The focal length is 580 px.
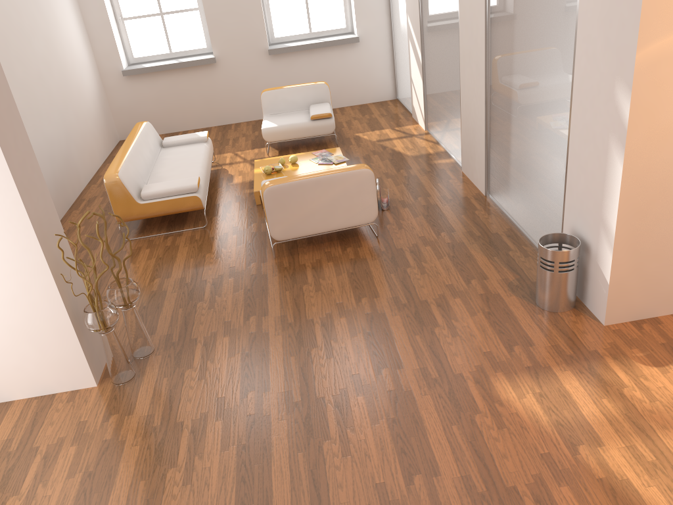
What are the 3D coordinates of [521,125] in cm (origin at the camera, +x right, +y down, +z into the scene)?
(139, -95, 439)

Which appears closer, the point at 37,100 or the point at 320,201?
the point at 320,201

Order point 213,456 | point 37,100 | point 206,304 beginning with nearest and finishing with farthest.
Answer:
point 213,456, point 206,304, point 37,100

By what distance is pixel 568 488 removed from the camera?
2.60 metres

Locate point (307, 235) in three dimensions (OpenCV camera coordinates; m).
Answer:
(-0.23, -0.14, 4.78)

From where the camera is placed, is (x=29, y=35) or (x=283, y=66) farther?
(x=283, y=66)

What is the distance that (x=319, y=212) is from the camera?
471 centimetres

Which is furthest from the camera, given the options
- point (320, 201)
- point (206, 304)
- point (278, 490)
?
point (320, 201)

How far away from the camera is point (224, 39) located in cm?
836

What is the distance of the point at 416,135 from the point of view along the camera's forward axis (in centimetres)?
731

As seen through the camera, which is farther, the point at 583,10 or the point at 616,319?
the point at 616,319

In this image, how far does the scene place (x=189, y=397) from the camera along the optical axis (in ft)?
11.3

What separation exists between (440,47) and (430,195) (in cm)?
174

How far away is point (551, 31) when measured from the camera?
12.1 feet

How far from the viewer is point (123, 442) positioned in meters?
3.18

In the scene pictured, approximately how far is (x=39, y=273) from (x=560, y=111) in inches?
130

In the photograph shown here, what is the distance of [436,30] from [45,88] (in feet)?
14.1

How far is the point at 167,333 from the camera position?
160 inches

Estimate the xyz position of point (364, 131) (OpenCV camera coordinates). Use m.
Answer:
(0.37, -1.61, 7.75)

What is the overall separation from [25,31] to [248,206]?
9.83 feet

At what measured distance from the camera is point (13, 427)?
11.2 ft

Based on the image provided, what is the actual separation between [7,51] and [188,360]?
12.8 feet

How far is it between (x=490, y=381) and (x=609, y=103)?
1.64m
